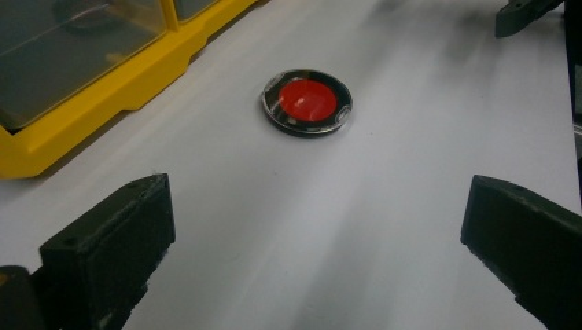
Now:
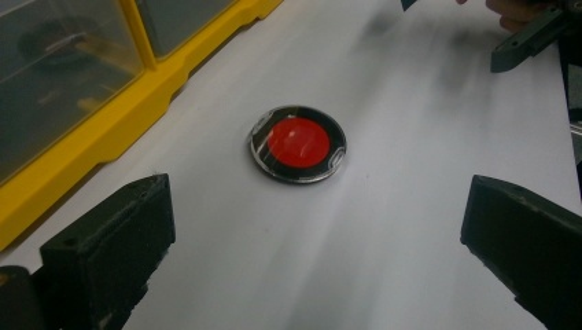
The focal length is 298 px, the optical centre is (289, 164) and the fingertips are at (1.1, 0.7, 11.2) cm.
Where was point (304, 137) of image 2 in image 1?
[313, 96]
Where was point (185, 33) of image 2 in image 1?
[206, 0]
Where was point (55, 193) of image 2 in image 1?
[84, 131]
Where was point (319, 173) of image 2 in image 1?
[326, 125]
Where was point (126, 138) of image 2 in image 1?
[148, 90]
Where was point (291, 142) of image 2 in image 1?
[301, 100]
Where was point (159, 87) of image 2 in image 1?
[181, 45]
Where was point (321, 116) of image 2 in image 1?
[329, 78]
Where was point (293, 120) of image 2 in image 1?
[303, 81]
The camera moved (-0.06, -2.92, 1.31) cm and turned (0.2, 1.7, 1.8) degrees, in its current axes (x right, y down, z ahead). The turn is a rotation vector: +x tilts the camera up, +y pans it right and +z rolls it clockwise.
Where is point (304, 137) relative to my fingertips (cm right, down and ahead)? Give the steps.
In image 1: (313, 96)
Lens distortion: small
Without the rotation = (313, 96) rotated by (-0.2, -1.7, -1.8) degrees = (302, 97)
Shift in y = 97 - 137 = -40 px
Pixels from centre = 97 - 164 = -67 px
Depth = (focal length · move down - pixels from centre · move ahead) / shift = (298 · (-2.92) - (-67) · 1.31) / (-40) = (-870.16 - (-87.77)) / (-40) = -782.39 / (-40) = 19.6 cm
Right of the camera = (x - centre x) · depth / focal length = (304 - 289) · 19.6 / 298 = 1.0 cm
Down from the camera = (y - centre y) · depth / focal length = (137 - 164) · 19.6 / 298 = -1.8 cm
Offset = (right, down, depth) - fingertips = (1.0, -1.8, 19.6) - (1.1, 0.7, 11.2) = (-0.1, -2.5, 8.4) cm
Between the fingers? no
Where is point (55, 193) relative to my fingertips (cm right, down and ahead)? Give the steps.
In image 1: (84, 131)
Lens distortion: small
Without the rotation = (84, 131) rotated by (-0.2, -1.7, -1.8) degrees = (70, 138)
Shift in y = 138 - 193 = -55 px
Pixels from centre = 138 - 164 = -26 px
Depth = (focal length · move down - pixels from centre · move ahead) / shift = (298 · (-2.92) - (-26) · 1.31) / (-55) = (-870.16 - (-34.06)) / (-55) = -836.1 / (-55) = 15.2 cm
Right of the camera ≈ -12.1 cm
Down from the camera ≈ 1.5 cm
Offset = (right, down, depth) - fingertips = (-12.1, 1.5, 15.2) - (1.1, 0.7, 11.2) = (-13.2, 0.8, 4.0) cm
Between the fingers? no
